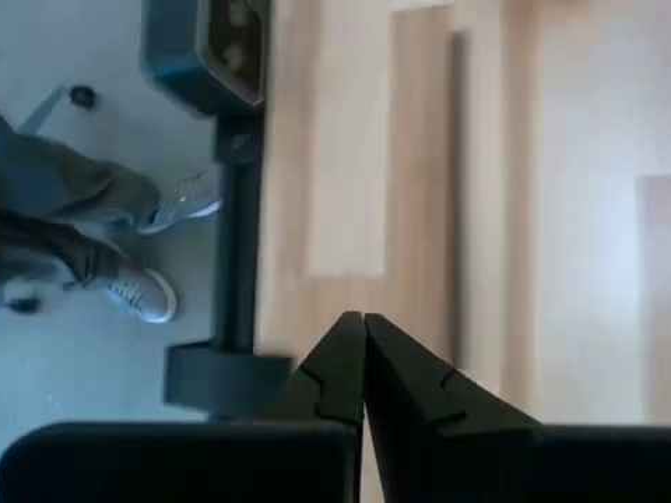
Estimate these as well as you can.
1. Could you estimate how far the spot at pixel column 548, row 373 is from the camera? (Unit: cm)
About 16.0 cm
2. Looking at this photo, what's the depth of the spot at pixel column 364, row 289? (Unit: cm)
About 18.1 cm
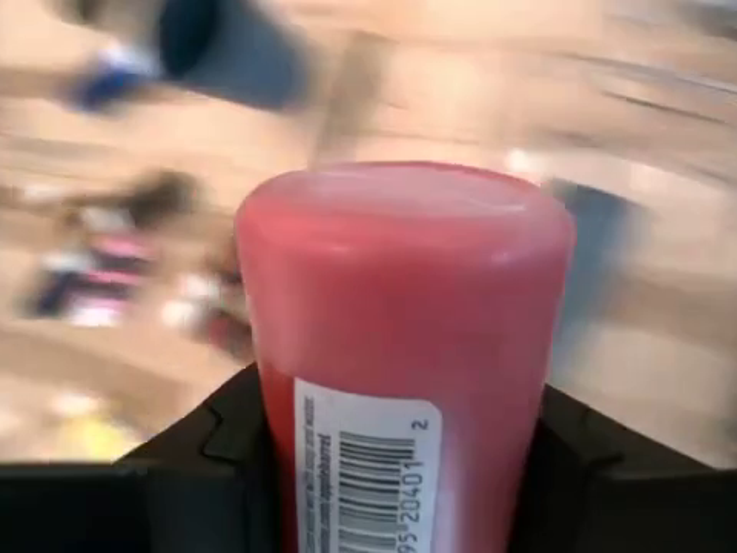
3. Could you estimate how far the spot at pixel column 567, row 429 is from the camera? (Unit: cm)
About 6.9 cm
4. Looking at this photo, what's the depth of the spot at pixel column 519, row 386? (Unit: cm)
About 6.3 cm
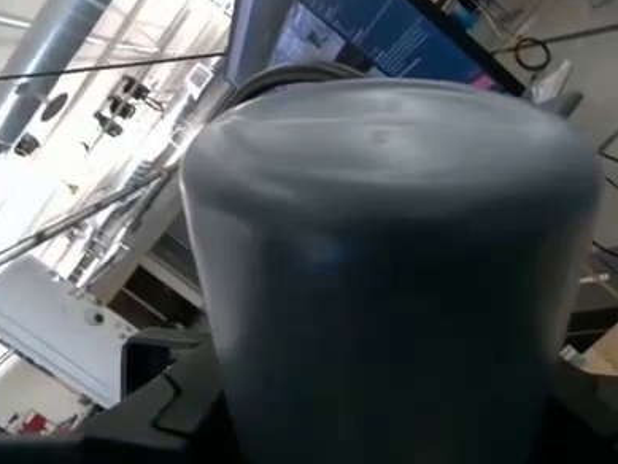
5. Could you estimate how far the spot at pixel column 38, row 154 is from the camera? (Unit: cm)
About 358.6 cm
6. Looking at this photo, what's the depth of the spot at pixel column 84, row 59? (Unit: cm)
About 345.7 cm
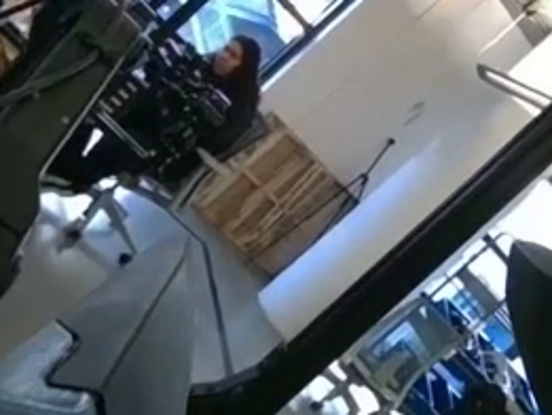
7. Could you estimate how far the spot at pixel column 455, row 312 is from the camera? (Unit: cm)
About 498.4 cm
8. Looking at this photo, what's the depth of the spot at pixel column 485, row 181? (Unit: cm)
About 64.4 cm
